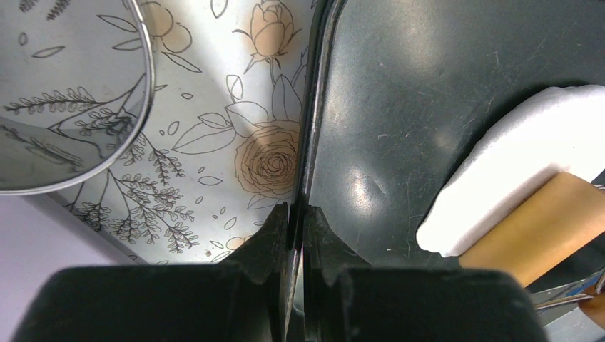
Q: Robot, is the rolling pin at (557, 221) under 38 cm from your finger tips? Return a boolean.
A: True
